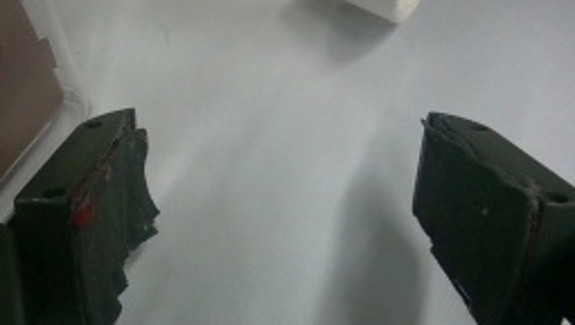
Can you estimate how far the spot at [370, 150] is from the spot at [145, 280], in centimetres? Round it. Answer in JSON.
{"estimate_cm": 6}
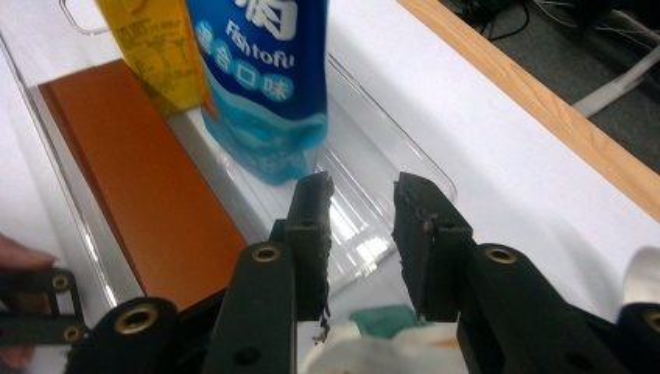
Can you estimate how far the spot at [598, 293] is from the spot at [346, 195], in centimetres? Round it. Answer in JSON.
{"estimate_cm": 19}
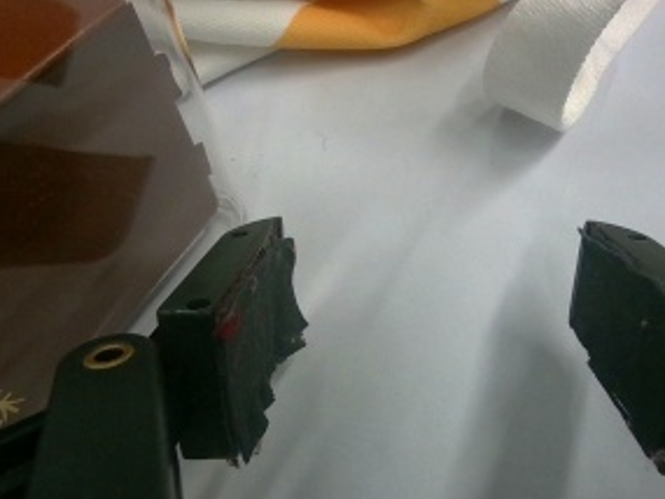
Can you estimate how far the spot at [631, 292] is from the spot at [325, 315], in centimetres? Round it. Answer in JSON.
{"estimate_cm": 7}
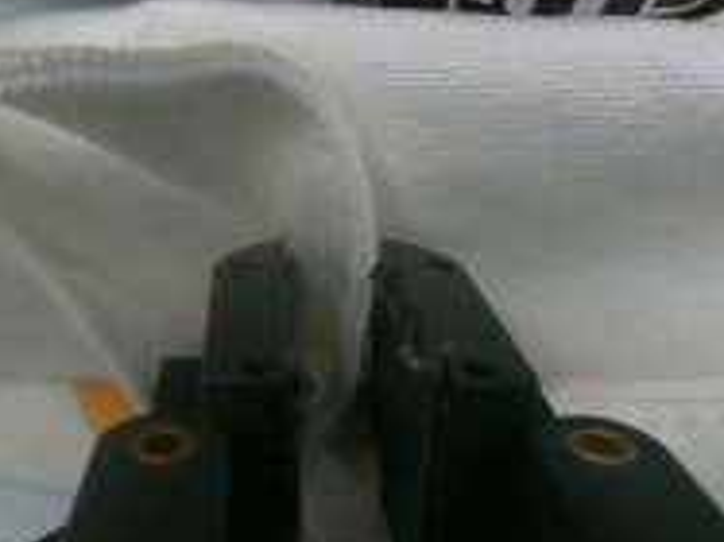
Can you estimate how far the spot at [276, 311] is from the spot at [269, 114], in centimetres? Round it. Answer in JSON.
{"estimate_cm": 2}
